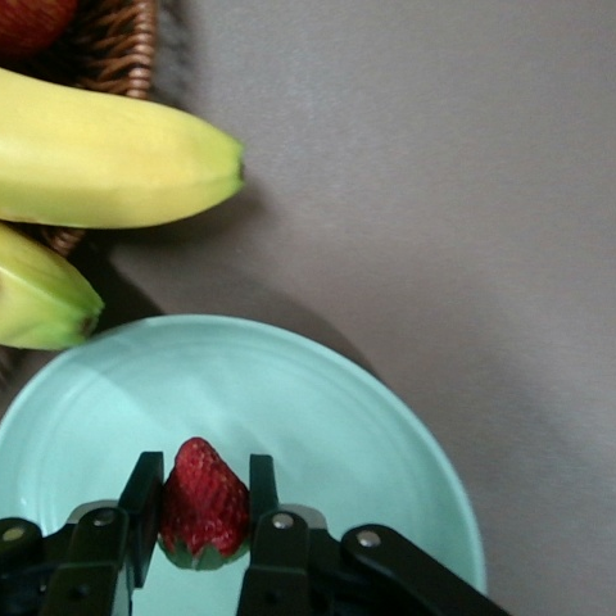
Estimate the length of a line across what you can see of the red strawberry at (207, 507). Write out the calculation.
Physical size ~ 3.3 cm
Endpoints: (201, 568), (213, 448)
Size in pixels = sqrt((213 - 201)**2 + (568 - 448)**2) = 121 px
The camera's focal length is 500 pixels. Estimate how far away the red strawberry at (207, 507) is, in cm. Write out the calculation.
Depth = focal length * physical size / size in pixels = 500 * 3.3 / 121 = 13.6 cm
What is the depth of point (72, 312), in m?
0.148
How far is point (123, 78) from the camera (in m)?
0.164
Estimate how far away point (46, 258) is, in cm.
15.2
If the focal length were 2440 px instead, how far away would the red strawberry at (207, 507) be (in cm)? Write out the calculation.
Depth = focal length * physical size / size in pixels = 2440 * 3.3 / 121 = 66.5 cm
